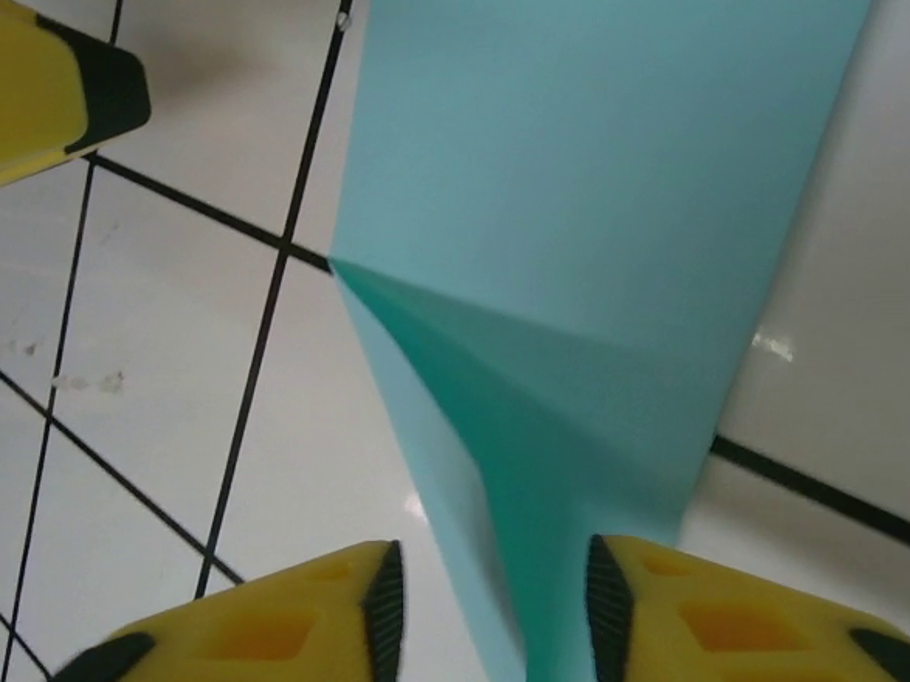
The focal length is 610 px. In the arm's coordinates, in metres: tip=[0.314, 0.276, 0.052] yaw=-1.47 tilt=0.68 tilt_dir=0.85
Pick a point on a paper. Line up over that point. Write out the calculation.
Paper: pixel (606, 230)
Going straight down, the gripper lands at: (587, 510)
Gap right in the image ≈ 0.007 m
Gap up in the image ≈ 0.057 m
Image right, in the arm's axes = (cos(yaw), sin(yaw)) = (cos(-1.47), sin(-1.47)) = (0.101, -0.995)
Image up, in the arm's axes = (-sin(yaw), cos(yaw)) = (0.995, 0.101)
Move = gap right * image right + gap up * image up = 0.007 * (0.101, -0.995) + 0.057 * (0.995, 0.101) = (0.057, -0.001) m
New position = tip + move = (0.314, 0.276) + (0.057, -0.001) = (0.371, 0.275) m
Length of the move = sqrt(0.057^2 + (-0.001)^2) = 0.057 m
Lined up before the move (within 0.02 m)? 0.057 >= 0.02, so no
